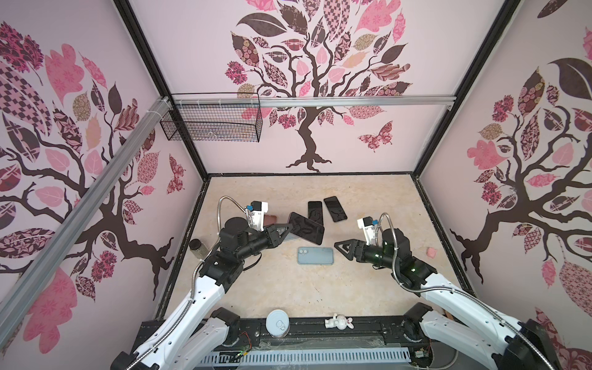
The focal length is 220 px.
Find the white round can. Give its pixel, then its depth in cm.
(277, 324), 72.1 cm
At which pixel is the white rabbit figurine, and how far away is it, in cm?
(339, 322), 74.6 cm
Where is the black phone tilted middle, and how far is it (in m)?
(334, 207), 1.083 m
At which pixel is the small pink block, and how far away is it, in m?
(430, 252), 0.927 m
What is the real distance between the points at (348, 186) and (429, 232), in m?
0.43
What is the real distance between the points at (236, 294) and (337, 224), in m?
0.51
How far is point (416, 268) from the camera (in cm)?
59.6
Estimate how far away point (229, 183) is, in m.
1.21
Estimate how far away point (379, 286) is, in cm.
86.0
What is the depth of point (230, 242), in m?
0.54
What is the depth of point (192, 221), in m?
1.10
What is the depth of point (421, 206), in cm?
110.5
